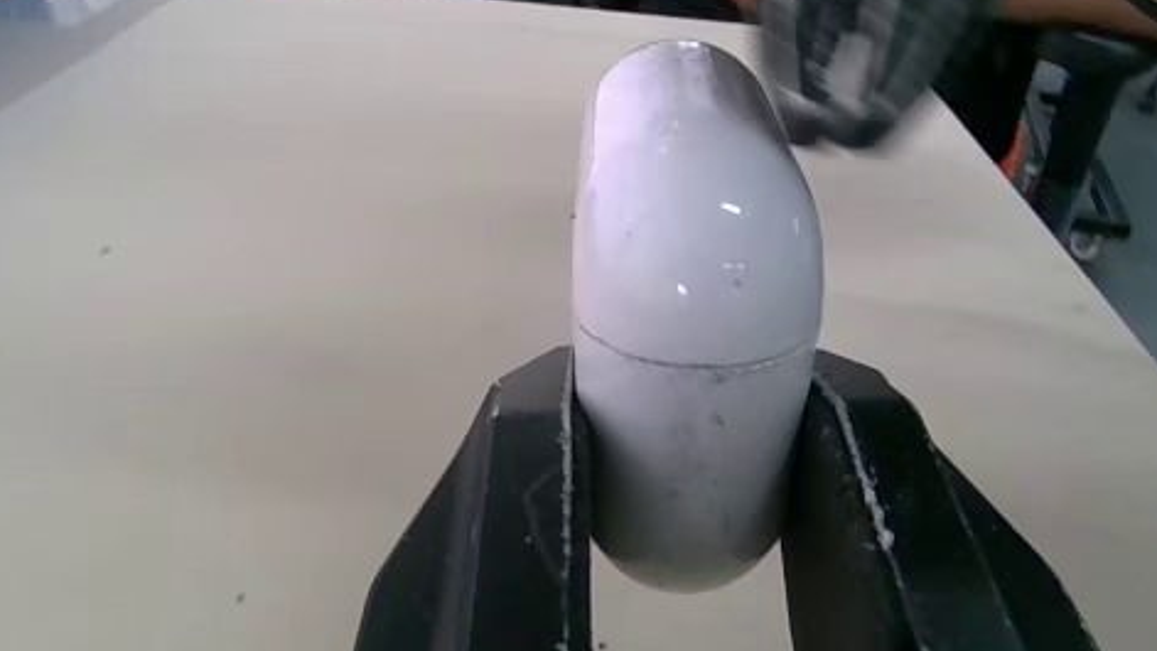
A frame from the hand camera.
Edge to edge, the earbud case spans 20 mm.
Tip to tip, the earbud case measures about 50 mm.
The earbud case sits 71 mm from the camera.
